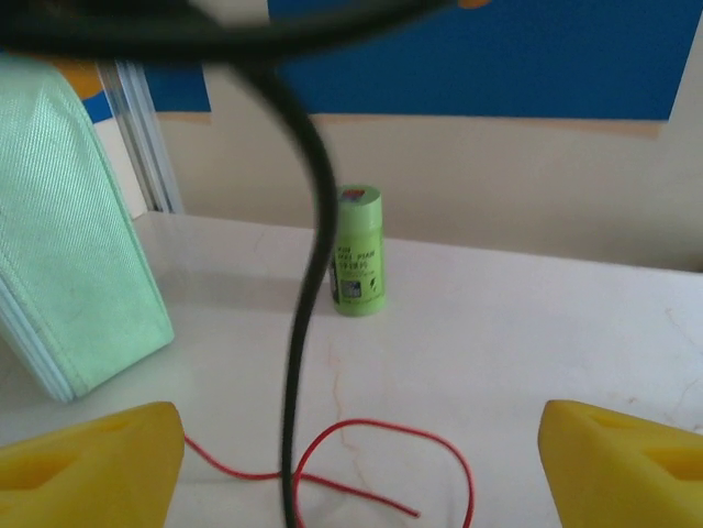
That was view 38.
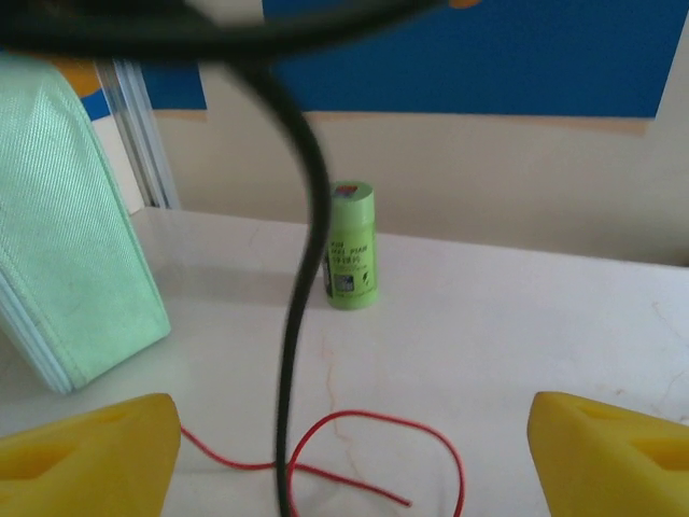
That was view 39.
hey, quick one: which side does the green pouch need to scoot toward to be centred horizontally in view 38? right
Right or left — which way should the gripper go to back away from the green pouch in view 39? right
